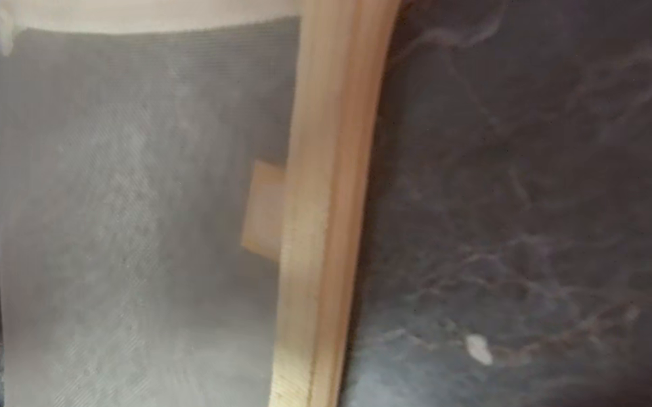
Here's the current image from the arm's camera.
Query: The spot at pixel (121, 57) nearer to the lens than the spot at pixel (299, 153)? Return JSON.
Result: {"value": false}
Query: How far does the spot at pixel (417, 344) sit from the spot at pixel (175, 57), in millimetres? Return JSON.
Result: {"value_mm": 84}
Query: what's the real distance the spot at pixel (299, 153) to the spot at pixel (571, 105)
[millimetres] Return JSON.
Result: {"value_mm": 45}
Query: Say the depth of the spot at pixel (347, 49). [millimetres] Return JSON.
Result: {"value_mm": 92}
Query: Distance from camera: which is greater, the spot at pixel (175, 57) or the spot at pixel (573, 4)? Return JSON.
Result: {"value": "spot at pixel (175, 57)"}
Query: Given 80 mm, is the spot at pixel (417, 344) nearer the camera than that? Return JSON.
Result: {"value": false}
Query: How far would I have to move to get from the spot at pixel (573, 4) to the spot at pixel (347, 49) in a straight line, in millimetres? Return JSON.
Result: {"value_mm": 35}
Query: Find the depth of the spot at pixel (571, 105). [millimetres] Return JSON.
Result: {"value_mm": 90}
